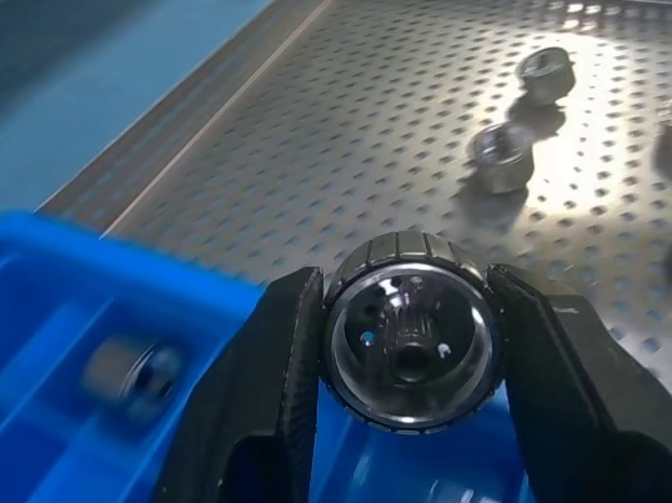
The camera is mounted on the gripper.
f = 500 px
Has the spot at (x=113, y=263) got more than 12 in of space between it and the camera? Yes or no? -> no
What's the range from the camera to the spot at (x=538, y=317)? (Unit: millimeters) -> 72 mm
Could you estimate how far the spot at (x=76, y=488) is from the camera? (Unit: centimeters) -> 18.4 cm
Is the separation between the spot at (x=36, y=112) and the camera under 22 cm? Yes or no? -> no
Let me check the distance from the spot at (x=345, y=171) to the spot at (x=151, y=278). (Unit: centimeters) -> 16.0 cm
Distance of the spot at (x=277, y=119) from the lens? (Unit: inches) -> 14.0 in
